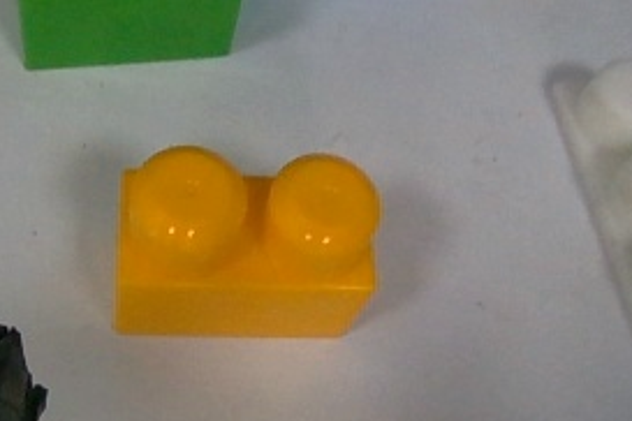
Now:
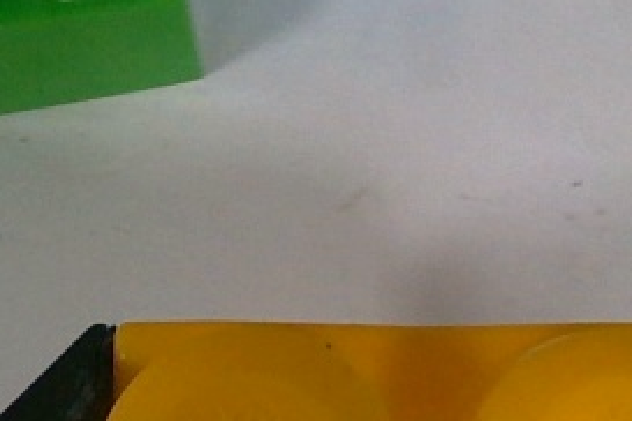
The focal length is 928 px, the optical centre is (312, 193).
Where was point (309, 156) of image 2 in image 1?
[302, 110]
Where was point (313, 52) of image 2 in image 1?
[303, 46]
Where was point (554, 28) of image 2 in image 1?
[460, 46]
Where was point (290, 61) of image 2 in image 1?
[287, 50]
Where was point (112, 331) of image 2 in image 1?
on the gripper
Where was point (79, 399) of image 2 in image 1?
on the gripper
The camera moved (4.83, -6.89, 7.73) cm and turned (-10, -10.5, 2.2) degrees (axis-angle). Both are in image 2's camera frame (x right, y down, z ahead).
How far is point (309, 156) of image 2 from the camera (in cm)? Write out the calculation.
In image 1: (302, 110)
Lens distortion: small
Corrected for the turn = (302, 110) rotated by (10, 10.5, -2.2) degrees = (470, -63)
Disparity in y = -63 - 156 = -219 px
Pixels from centre = -63 - 193 = -256 px
Depth = (focal length · move down - pixels from centre · move ahead) / disparity = (928 · (-6.89) - (-256) · 7.73) / (-219) = (-6393.92 - (-1978.88)) / (-219) = -4415.04 / (-219) = 20.2 cm
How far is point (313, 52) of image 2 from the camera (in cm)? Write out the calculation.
In image 1: (303, 46)
Lens distortion: small
Corrected for the turn = (303, 46) rotated by (10, 10.5, -2.2) degrees = (469, -133)
Disparity in y = -133 - 52 = -185 px
Pixels from centre = -133 - 193 = -326 px
Depth = (focal length · move down - pixels from centre · move ahead) / disparity = (928 · (-6.89) - (-326) · 7.73) / (-185) = (-6393.92 - (-2519.98)) / (-185) = -3873.94 / (-185) = 20.9 cm
